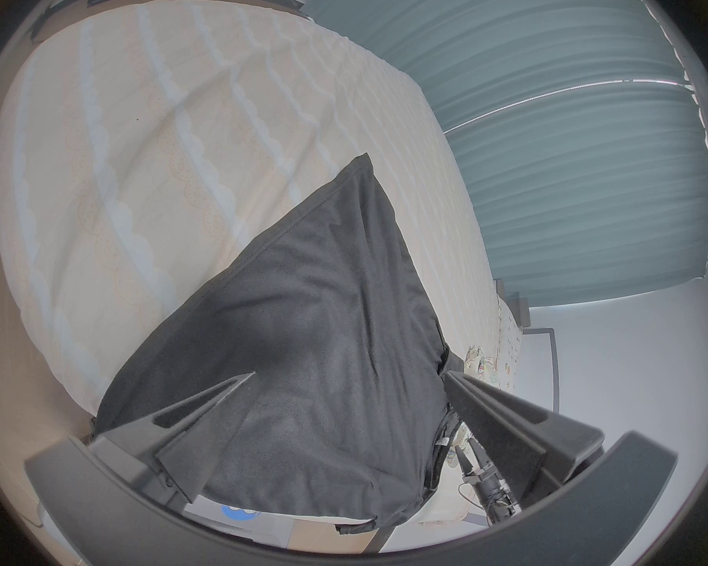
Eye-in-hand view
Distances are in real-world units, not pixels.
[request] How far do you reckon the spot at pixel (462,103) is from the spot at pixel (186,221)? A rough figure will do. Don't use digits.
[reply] One thousand six hundred four millimetres
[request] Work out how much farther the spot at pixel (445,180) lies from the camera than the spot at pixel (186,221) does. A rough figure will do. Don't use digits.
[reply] Five hundred thirty-five millimetres
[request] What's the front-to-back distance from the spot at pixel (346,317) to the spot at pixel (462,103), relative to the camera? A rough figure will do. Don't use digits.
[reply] Seven hundred fifteen millimetres
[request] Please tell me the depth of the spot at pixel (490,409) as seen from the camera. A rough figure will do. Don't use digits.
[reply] Fifty-eight millimetres
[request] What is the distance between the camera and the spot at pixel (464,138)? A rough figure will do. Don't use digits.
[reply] One thousand eighty-four millimetres
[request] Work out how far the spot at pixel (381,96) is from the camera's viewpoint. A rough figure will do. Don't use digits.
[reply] Three hundred ninety-two millimetres
